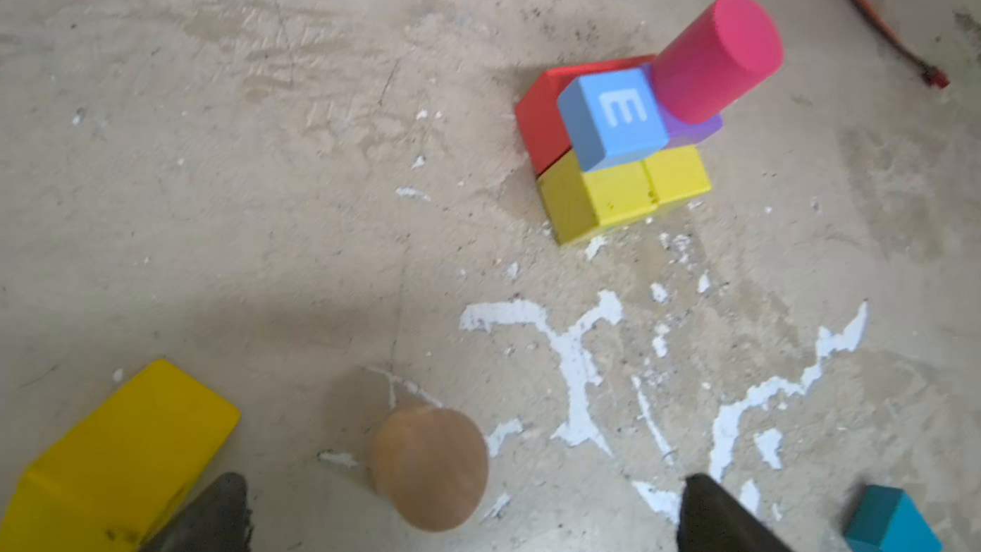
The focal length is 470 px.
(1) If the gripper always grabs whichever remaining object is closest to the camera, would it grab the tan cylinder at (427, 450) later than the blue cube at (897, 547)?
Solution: no
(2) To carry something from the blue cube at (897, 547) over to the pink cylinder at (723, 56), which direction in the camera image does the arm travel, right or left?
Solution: left
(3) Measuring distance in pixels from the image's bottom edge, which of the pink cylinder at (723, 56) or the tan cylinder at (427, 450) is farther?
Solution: the pink cylinder
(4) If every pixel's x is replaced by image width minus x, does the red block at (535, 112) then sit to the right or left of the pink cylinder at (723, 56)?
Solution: right
